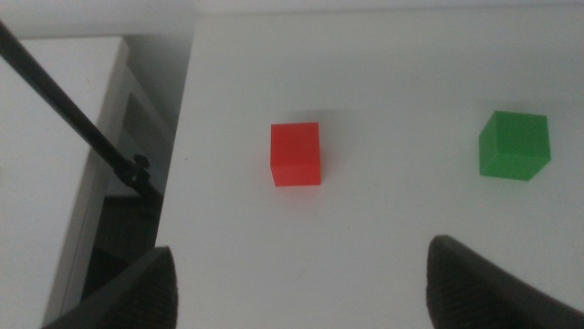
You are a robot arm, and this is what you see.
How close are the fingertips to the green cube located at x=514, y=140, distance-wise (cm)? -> Estimated at 36.2cm.
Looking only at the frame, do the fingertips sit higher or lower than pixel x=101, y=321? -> The fingertips are higher in the frame.
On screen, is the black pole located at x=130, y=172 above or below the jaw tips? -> In the picture, the black pole located at x=130, y=172 is above the jaw tips.
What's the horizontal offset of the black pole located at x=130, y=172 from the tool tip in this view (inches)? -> 8.0in to the left, approximately.
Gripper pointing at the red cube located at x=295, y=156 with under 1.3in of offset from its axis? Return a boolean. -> false
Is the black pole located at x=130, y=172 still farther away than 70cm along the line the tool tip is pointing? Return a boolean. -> false
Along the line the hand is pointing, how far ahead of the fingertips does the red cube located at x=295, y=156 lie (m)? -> The red cube located at x=295, y=156 is 0.290m ahead.
